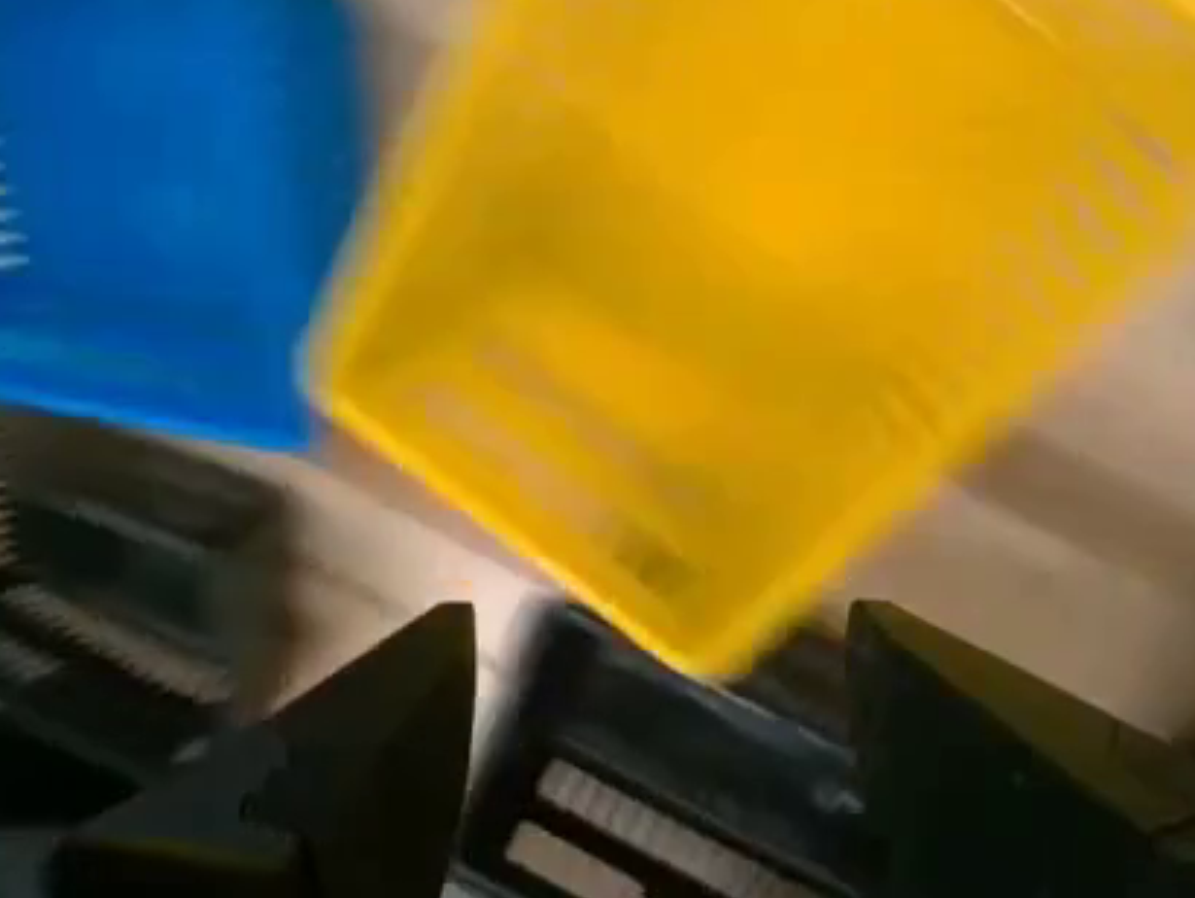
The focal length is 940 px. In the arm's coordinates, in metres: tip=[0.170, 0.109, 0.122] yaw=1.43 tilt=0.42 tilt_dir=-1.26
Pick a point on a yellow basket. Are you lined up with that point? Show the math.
Yellow basket: pixel (794, 182)
Where the gripper would land: (834, 291)
Offset right in the image ≈ -0.012 m
Offset up in the image ≈ 0.022 m
Image right, in the arm's axes = (cos(yaw), sin(yaw)) = (cos(1.43), sin(1.43)) = (0.140, 0.990)
Image up, in the arm's axes = (-sin(yaw), cos(yaw)) = (-0.990, 0.140)
Move = offset right × image right + offset up × image up = -0.012 × (0.140, 0.990) + 0.022 × (-0.990, 0.140) = (-0.023, -0.009) m
Goal = tip + move = (0.170, 0.109) + (-0.023, -0.009) = (0.147, 0.100) m
Distance to move = √((-0.023)² + (-0.009)²) = 0.025 m
Lined up (within 0.02 m)? 0.025 ≥ 0.02, so no
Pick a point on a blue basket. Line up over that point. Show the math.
Blue basket: pixel (71, 126)
Where the gripper would land: (834, 291)
Offset right in the image ≈ -0.211 m
Offset up in the image ≈ 0.023 m
Image right, in the arm's axes = (cos(yaw), sin(yaw)) = (cos(1.43), sin(1.43)) = (0.140, 0.990)
Image up, in the arm's axes = (-sin(yaw), cos(yaw)) = (-0.990, 0.140)
Move = offset right × image right + offset up × image up = -0.211 × (0.140, 0.990) + 0.023 × (-0.990, 0.140) = (-0.052, -0.206) m
Goal = tip + move = (0.170, 0.109) + (-0.052, -0.206) = (0.118, -0.097) m
Distance to move = √((-0.052)² + (-0.206)²) = 0.212 m
Already lined up (within 0.02 m)? 0.212 ≥ 0.02, so no
